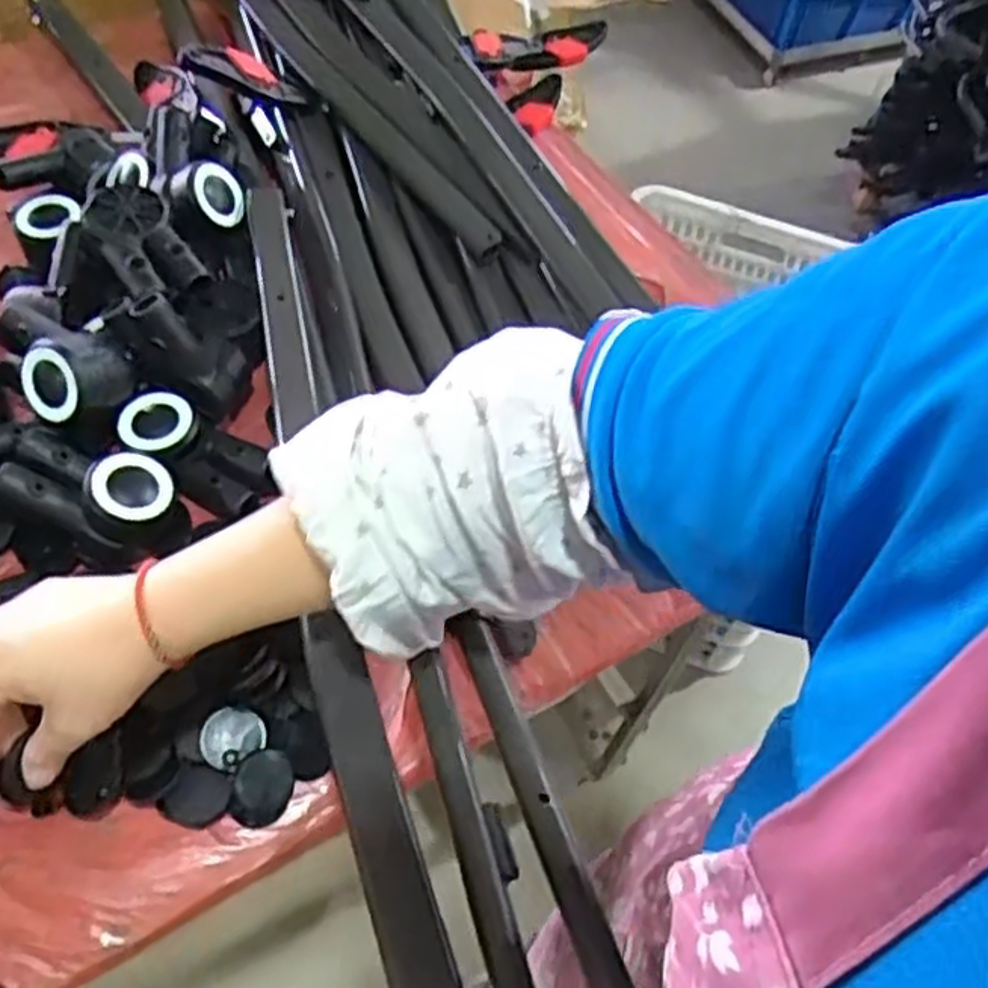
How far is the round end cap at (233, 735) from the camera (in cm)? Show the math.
Endpoints: (198, 739), (267, 739)
Real span ~ 4.1 cm
Span in pixels = 267 - 198 = 69 px
Focal length ~ 940 px
Depth = focal length * real span / span in pixels = 940 * 4.1 / 69 = 55.9 cm
